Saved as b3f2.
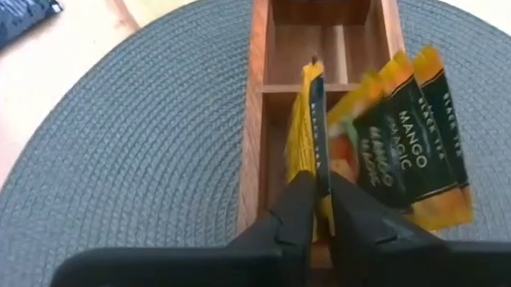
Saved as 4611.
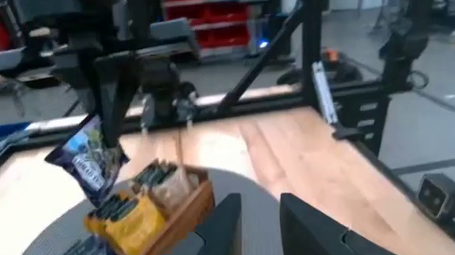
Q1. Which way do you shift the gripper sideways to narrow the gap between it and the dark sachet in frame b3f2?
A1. right

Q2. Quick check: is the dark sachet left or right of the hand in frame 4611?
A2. left

